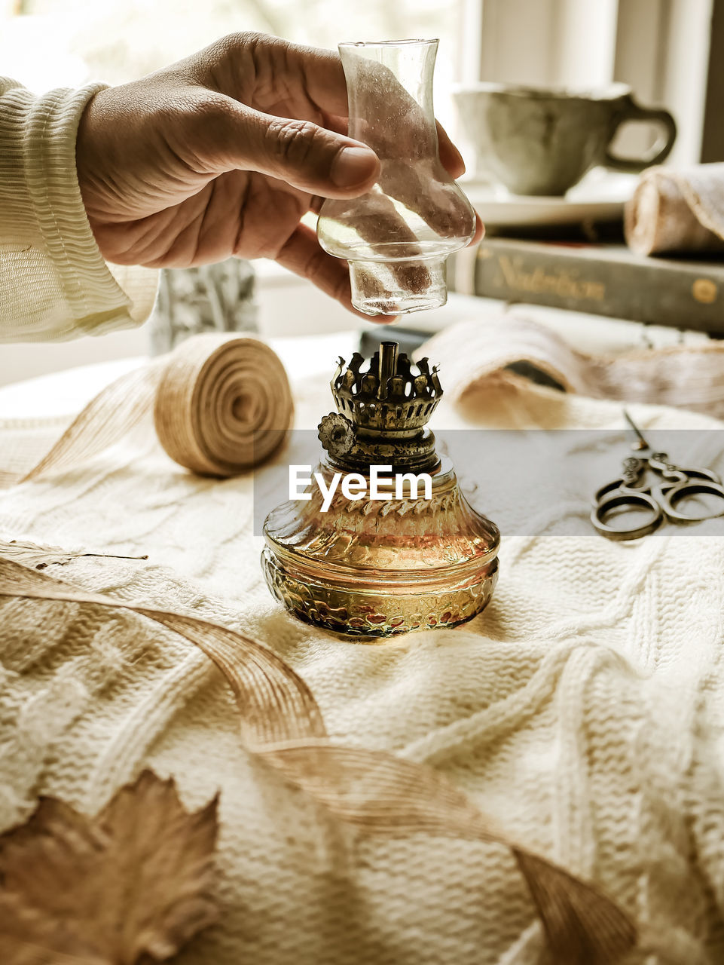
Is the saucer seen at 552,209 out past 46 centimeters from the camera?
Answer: Yes.
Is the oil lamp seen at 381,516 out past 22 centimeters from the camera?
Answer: Yes.
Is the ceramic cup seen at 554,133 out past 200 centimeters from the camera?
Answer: No.
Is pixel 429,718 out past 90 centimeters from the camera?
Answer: No.
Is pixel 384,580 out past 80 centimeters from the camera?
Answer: No.
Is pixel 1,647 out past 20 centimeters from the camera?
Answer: Yes.
